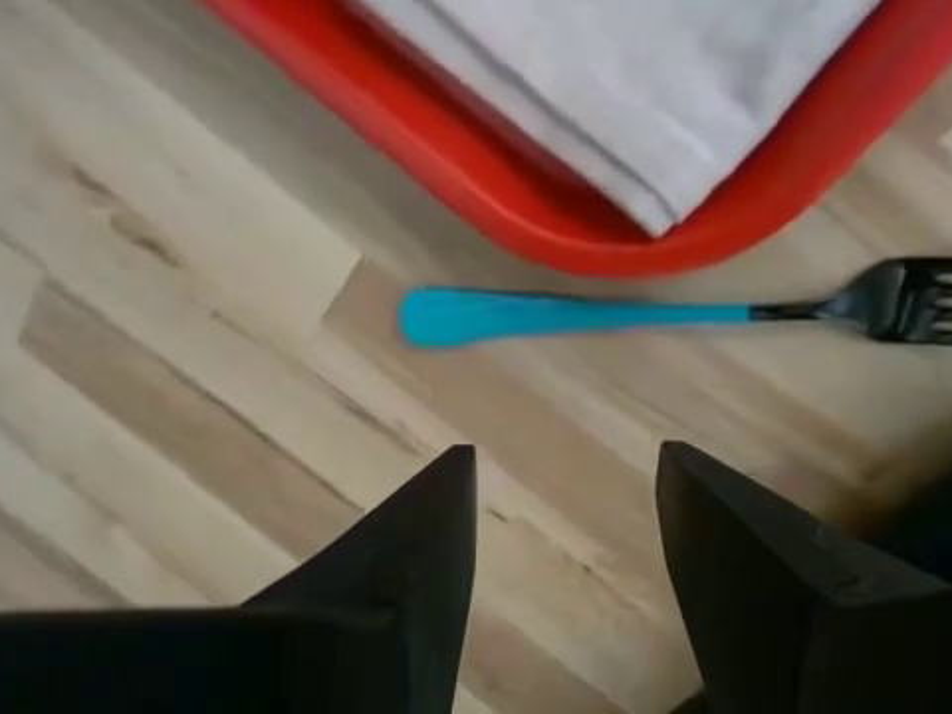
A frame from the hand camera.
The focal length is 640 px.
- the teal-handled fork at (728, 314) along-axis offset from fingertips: 95 mm
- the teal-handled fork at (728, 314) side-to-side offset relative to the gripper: right 58 mm
